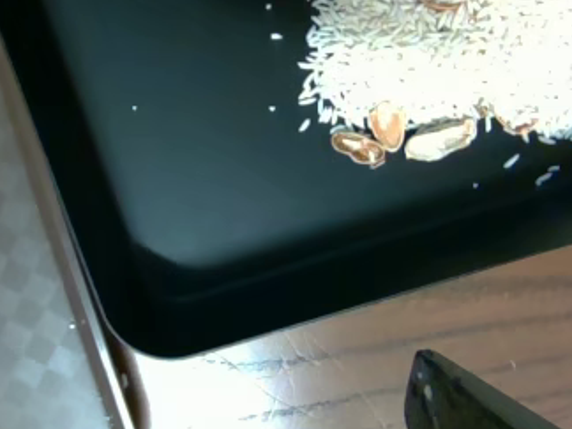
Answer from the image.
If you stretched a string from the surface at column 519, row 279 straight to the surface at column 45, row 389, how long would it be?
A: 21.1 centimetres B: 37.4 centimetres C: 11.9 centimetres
A: 21.1 centimetres
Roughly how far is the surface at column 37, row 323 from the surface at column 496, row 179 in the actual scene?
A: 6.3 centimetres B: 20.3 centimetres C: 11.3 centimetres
B: 20.3 centimetres
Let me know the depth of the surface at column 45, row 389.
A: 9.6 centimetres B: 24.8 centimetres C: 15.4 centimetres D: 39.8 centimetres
B: 24.8 centimetres
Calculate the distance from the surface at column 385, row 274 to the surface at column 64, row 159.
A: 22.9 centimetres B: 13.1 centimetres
B: 13.1 centimetres
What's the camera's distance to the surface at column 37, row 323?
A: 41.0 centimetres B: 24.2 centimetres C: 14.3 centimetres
B: 24.2 centimetres
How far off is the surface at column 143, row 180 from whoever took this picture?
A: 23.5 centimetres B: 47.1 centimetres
A: 23.5 centimetres
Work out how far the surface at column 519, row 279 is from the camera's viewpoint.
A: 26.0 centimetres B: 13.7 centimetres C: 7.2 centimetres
A: 26.0 centimetres
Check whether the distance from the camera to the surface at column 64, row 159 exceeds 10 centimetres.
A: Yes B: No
A: Yes
